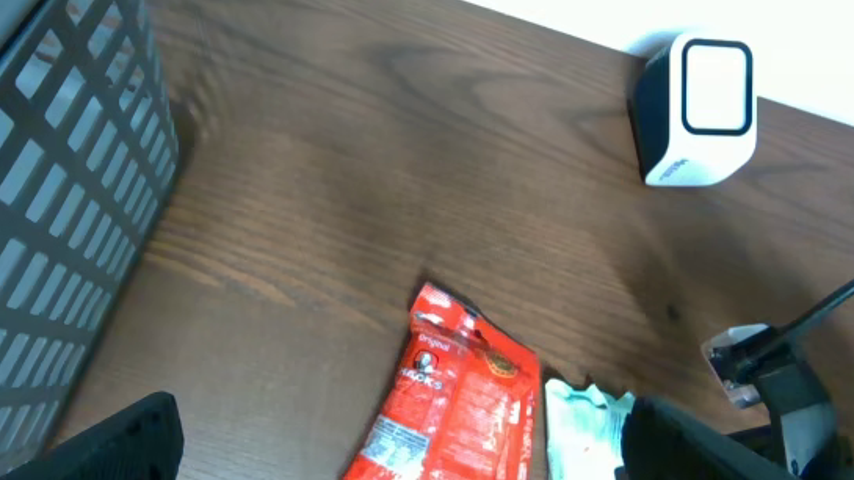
is the larger red snack bag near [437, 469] left of the jaws

Nope.

depth from camera for the larger red snack bag
I need it in centimeters. Just the number.

36.1

State the up/down offset of the grey basket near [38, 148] from the gripper's pointing line in the tool frame. I need it in centimeters. Just the number. Count up as positive.

1.5

How far away along the pointing direction is the grey basket from the gripper fingertips, in centimeters? Just the number.

13.3

